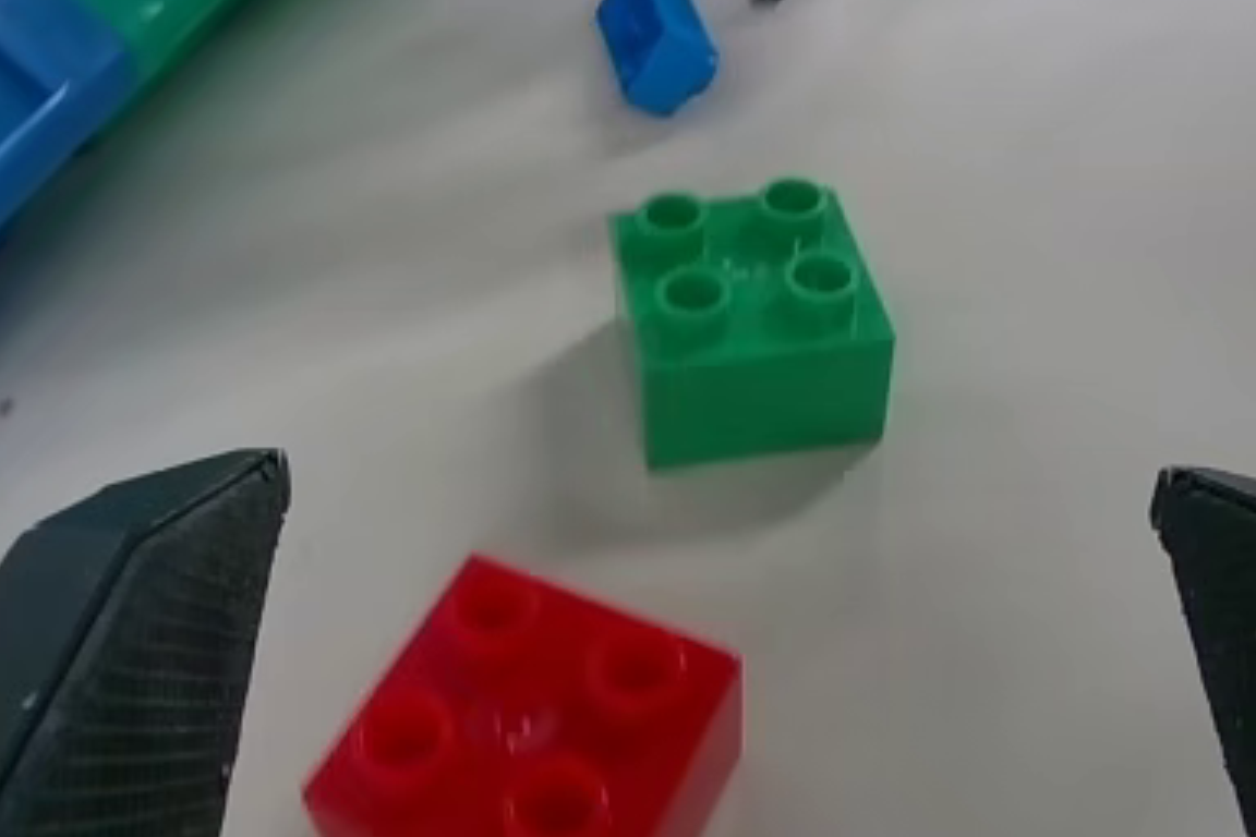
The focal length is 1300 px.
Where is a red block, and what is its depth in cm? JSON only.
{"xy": [521, 786], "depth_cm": 11.7}
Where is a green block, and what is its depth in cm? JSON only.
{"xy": [753, 318], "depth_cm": 16.8}
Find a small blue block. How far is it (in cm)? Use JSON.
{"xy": [652, 27], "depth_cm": 22.9}
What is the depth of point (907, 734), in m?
0.14
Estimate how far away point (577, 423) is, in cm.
18.2
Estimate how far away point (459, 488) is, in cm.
17.5
